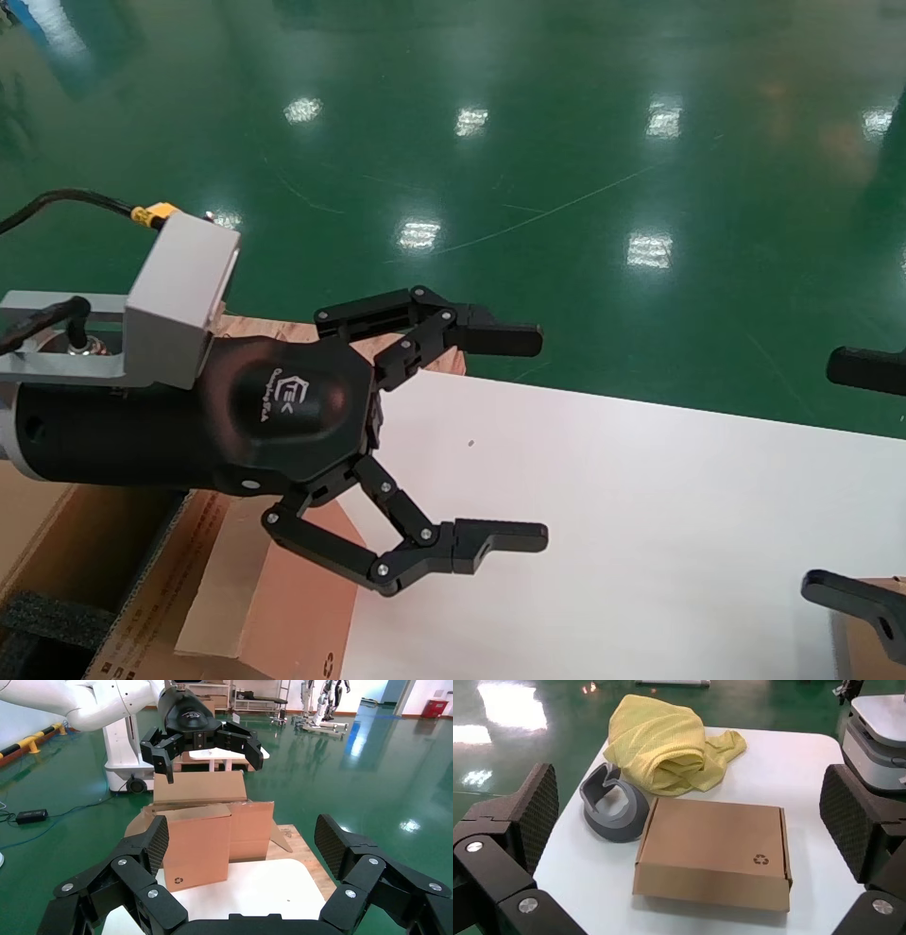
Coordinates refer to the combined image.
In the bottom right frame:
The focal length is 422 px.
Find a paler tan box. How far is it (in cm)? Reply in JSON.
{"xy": [714, 848], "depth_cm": 67.8}
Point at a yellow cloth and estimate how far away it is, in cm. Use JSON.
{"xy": [671, 746], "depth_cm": 93.1}
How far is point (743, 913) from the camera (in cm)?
62.0
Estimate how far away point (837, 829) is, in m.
0.143
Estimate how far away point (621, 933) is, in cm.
58.7
